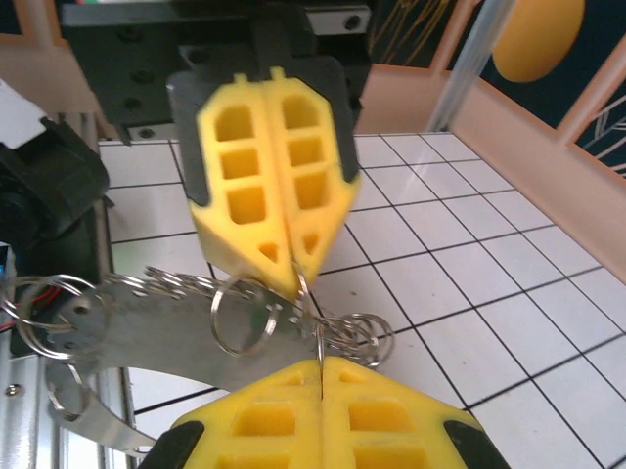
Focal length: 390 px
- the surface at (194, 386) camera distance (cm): 34.3
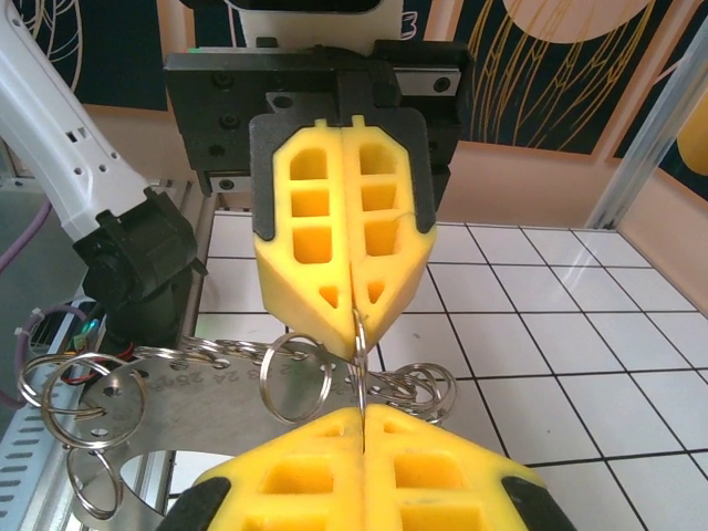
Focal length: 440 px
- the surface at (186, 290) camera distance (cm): 50.1
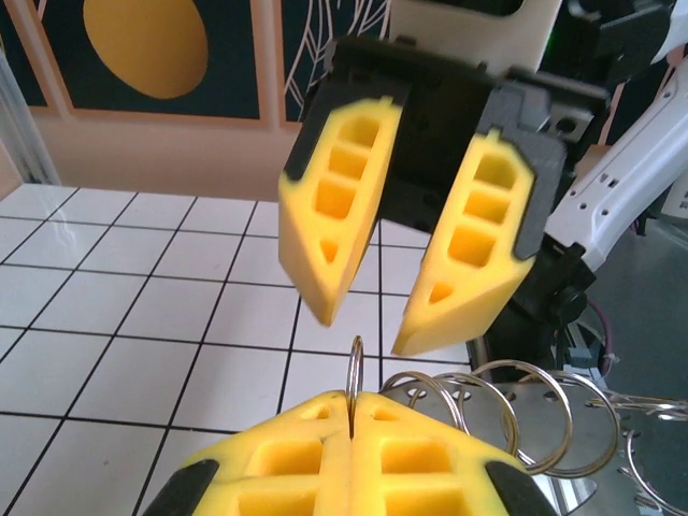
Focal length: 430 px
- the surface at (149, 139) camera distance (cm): 71.1
